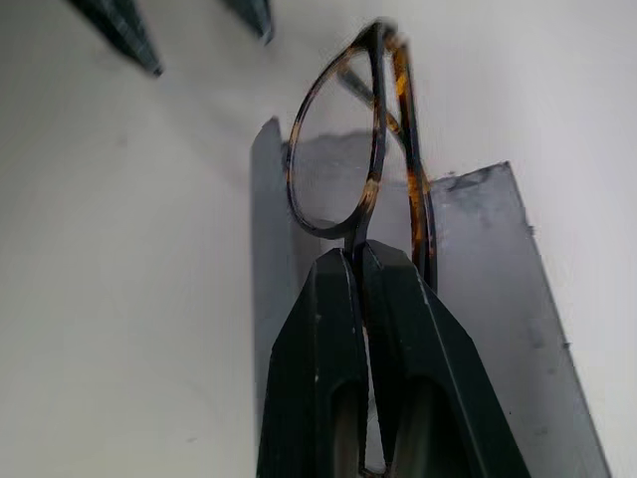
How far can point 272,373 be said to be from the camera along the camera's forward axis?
62 millimetres

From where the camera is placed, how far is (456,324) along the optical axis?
6.7 centimetres

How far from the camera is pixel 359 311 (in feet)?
0.233

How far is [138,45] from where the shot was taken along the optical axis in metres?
0.115

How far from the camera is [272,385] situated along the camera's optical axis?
6.1 cm

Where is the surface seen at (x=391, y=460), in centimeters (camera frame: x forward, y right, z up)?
(6.7, 1.3, -3.8)

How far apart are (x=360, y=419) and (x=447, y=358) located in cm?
1.6

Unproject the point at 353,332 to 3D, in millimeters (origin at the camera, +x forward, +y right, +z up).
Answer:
(65, 7, -15)

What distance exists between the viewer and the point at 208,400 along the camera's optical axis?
13.1cm

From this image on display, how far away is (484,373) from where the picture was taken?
0.061 m

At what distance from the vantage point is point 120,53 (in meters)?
0.115

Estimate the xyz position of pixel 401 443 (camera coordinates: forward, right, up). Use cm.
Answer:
(6.3, 1.4, -3.3)

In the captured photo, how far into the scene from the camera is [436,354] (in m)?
0.061
